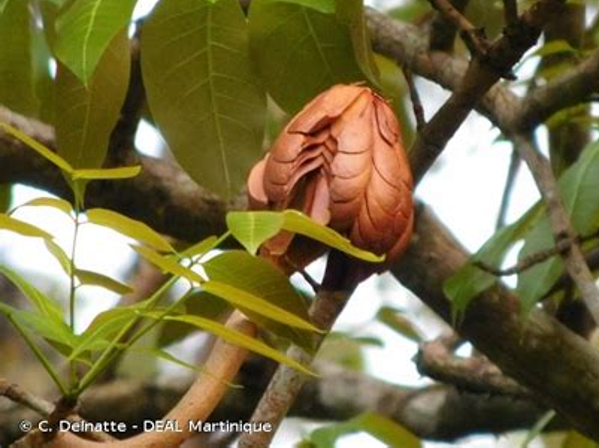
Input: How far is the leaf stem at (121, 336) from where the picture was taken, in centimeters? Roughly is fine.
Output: 82 centimeters.
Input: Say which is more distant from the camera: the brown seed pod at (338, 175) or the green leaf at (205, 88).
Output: The green leaf.
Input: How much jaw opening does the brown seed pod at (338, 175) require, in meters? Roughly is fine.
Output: 0.06 meters.
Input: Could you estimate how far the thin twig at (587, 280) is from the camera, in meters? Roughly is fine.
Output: 1.01 meters.
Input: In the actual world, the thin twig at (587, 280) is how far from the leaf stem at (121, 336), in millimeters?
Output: 267 millimeters.
